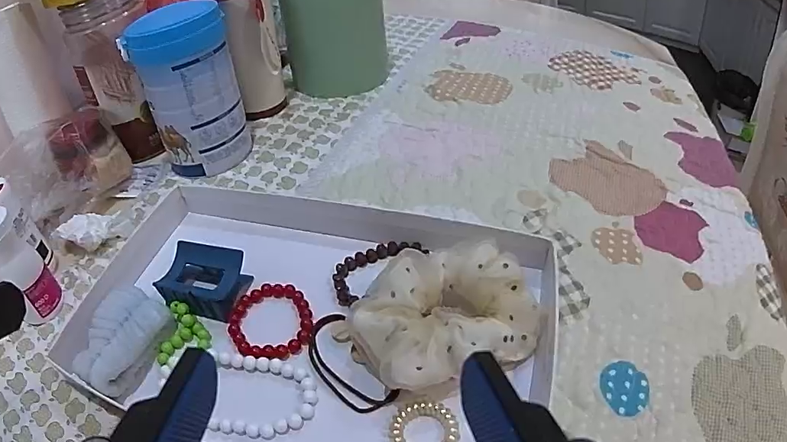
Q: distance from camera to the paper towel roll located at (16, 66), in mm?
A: That's 416 millimetres.
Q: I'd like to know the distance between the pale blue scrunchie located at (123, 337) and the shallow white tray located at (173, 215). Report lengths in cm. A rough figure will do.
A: Just about 15 centimetres.
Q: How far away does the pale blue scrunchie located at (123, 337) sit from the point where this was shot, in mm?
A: 304 millimetres, roughly.
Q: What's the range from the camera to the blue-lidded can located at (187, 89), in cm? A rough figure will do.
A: About 42 centimetres from the camera.
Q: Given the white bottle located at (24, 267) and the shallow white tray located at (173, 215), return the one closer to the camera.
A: The white bottle, I think.
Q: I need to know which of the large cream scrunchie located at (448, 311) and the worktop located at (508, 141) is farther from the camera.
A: The worktop, by depth.
